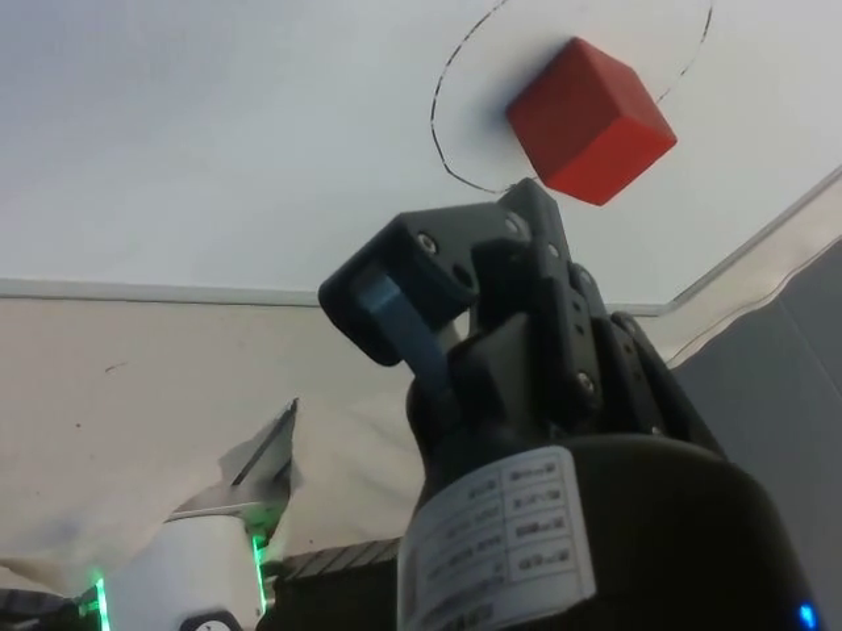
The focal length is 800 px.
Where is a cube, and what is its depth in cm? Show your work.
Pixel: (592, 121)
Edges: (541, 70), (633, 180)
Size in pixels = √((633 − 541)² + (180 − 70)²) = 143 px
Physical size ≈ 6.9 cm
Distance from the camera = focal length × physical size ÷ size in pixels = 800 × 6.9 ÷ 143 = 38.6 cm
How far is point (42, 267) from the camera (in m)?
0.399
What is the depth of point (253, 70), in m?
0.332
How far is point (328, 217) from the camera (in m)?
0.433
